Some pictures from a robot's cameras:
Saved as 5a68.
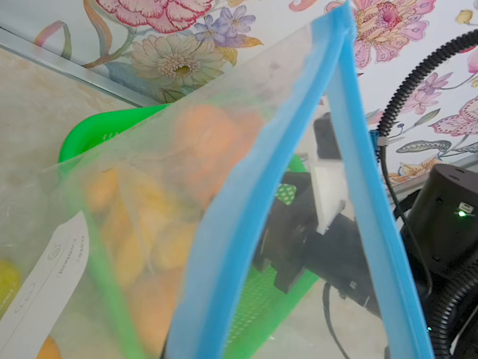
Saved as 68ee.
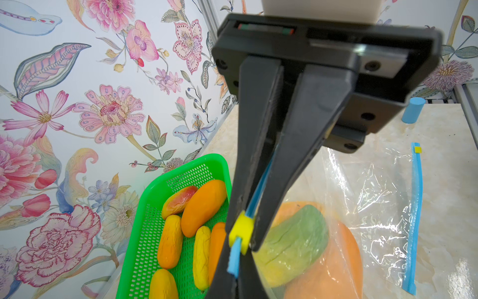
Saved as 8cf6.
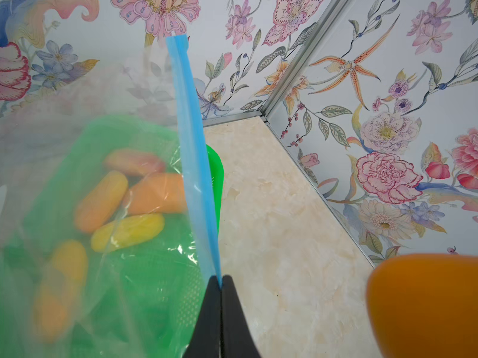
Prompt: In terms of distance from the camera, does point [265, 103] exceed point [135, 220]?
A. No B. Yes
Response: B. Yes

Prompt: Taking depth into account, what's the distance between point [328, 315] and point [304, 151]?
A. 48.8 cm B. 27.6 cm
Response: A. 48.8 cm

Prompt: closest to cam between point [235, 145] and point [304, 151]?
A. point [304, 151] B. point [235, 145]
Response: B. point [235, 145]

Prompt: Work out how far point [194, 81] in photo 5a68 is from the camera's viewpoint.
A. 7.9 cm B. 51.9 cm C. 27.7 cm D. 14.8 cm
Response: B. 51.9 cm

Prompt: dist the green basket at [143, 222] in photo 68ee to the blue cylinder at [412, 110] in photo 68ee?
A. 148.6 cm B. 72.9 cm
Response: B. 72.9 cm

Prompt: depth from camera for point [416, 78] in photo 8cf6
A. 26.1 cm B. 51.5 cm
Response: B. 51.5 cm

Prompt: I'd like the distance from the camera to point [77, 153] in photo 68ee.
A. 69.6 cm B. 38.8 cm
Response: B. 38.8 cm

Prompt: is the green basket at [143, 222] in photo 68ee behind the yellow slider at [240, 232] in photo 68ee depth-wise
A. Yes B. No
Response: A. Yes

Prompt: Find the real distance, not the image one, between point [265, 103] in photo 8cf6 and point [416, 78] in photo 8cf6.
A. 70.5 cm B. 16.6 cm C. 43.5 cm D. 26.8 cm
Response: C. 43.5 cm

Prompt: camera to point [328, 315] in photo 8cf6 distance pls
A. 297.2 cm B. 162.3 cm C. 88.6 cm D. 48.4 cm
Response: D. 48.4 cm

